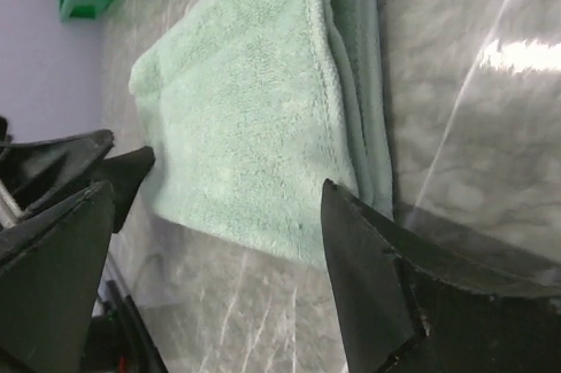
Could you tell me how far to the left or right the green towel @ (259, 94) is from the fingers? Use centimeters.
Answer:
1.7 centimeters to the right
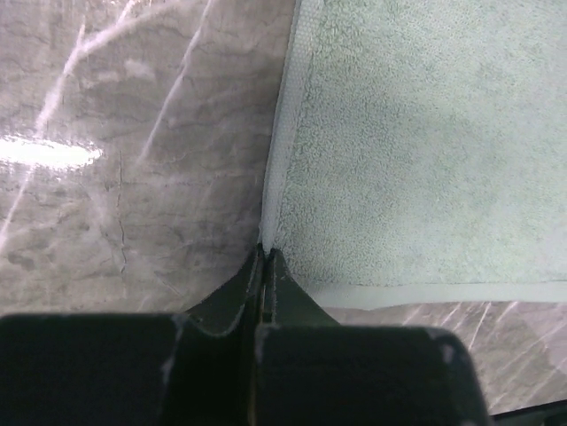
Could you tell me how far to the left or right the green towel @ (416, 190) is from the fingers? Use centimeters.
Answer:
6.7 centimeters to the right
